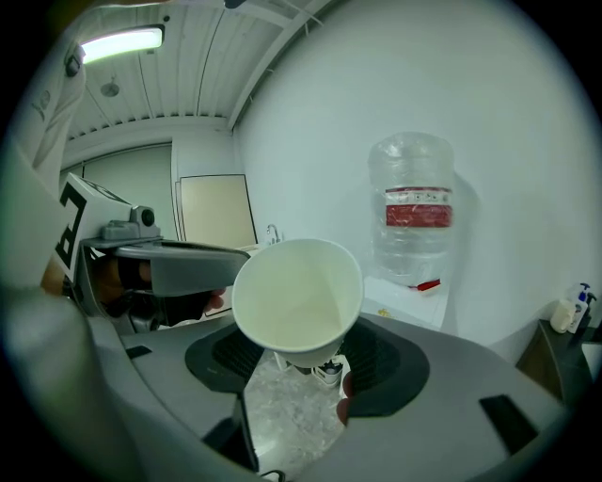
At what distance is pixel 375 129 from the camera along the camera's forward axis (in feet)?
1.596

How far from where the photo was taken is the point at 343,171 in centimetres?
67.9

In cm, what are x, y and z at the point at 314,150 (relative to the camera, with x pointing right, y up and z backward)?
(7.6, 56.2, -79.8)

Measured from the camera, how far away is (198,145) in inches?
66.44

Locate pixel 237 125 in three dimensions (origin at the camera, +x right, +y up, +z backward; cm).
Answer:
(-105.8, 187.2, -183.0)

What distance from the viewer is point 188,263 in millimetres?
83

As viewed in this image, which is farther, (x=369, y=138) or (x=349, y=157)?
(x=349, y=157)

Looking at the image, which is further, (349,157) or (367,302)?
(349,157)

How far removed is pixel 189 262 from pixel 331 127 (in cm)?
89.6

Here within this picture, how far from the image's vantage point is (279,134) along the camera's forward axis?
3.407ft

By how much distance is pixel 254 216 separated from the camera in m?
1.819

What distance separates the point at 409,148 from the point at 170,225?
2704mm

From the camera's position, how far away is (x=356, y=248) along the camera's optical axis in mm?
714

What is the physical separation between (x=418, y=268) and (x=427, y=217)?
133 mm

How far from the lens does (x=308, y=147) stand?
82.7cm

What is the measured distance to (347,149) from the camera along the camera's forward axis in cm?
62.6

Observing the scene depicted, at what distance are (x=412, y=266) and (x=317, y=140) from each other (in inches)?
32.82

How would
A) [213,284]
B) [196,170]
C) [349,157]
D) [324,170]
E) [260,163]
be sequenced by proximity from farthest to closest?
1. [196,170]
2. [260,163]
3. [324,170]
4. [349,157]
5. [213,284]

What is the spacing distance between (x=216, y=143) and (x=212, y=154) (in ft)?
0.767

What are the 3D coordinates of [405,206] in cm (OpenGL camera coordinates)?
(25.4, 8.3, -29.9)

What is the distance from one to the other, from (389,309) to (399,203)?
0.929 feet

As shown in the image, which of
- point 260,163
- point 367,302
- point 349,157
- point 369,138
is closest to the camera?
point 367,302

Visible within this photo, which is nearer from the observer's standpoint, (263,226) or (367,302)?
(367,302)
